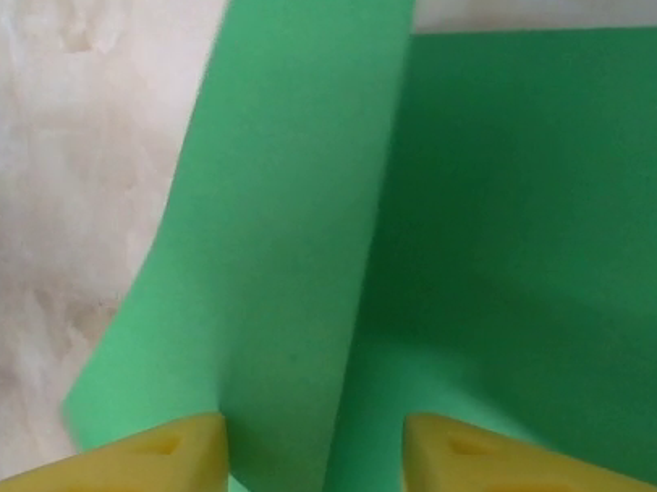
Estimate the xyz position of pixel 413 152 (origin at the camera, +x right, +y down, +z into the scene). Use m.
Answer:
(0.013, -0.015, 0.101)

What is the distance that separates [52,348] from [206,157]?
97 millimetres

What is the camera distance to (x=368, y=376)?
113 millimetres

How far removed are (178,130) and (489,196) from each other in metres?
0.070

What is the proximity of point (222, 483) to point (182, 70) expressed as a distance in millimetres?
81

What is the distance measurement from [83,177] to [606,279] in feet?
0.406

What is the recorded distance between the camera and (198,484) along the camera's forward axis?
0.076m

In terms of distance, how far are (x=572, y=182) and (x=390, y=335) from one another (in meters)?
0.039

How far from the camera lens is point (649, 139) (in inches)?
3.25

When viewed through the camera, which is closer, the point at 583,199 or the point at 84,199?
the point at 583,199

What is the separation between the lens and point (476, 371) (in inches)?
3.98

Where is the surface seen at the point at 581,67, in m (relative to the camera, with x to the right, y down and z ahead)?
(0.034, -0.024, 0.086)

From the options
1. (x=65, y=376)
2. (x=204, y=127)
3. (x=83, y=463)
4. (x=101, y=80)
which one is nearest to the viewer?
(x=83, y=463)

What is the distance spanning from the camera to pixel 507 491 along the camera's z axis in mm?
72

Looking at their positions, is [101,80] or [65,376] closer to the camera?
[101,80]

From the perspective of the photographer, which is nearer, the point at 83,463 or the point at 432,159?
the point at 83,463

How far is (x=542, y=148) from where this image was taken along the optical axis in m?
0.091

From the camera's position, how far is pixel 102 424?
17.0 cm

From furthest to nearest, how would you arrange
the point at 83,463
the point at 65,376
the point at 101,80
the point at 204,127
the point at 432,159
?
the point at 65,376, the point at 101,80, the point at 204,127, the point at 432,159, the point at 83,463

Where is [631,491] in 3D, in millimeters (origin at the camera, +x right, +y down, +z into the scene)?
(32, 26, 69)

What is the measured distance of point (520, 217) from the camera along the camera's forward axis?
0.093m

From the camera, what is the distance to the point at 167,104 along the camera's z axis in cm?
13.5

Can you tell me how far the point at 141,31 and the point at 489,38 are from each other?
7.9 centimetres
